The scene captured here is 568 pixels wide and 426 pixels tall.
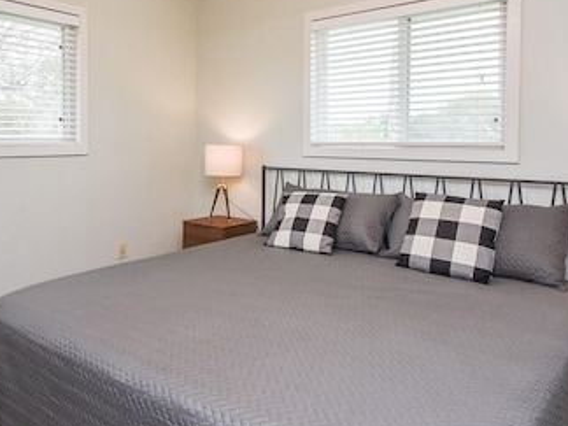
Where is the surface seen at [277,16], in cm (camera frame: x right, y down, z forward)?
(-5, -149, 363)

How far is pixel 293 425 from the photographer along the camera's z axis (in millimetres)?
1208

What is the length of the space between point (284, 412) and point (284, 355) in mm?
312

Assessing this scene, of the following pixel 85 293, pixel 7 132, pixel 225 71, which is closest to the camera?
pixel 85 293

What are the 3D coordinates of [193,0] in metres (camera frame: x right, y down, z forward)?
(-0.79, -1.85, 4.08)

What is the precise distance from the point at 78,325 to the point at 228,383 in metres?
0.67

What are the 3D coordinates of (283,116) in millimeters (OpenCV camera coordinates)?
(-18, -737, 3714)

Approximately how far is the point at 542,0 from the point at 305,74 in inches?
58.1

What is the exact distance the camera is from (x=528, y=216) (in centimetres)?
260

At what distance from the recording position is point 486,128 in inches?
116

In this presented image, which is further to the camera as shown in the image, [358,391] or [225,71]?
[225,71]

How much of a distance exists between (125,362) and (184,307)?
0.44m

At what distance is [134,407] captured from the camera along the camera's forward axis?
4.62 ft

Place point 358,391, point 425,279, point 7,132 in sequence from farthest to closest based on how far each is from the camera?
point 7,132 > point 425,279 > point 358,391

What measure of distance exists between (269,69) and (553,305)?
2.43 m

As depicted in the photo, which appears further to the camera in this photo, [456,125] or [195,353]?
[456,125]

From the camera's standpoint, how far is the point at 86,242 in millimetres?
3478

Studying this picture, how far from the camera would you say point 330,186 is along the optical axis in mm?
3514

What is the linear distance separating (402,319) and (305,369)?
0.56 meters

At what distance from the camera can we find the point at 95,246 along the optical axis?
3.54 m

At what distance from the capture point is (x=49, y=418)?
170 centimetres

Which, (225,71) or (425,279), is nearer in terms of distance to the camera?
(425,279)

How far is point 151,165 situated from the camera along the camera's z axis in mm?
3886
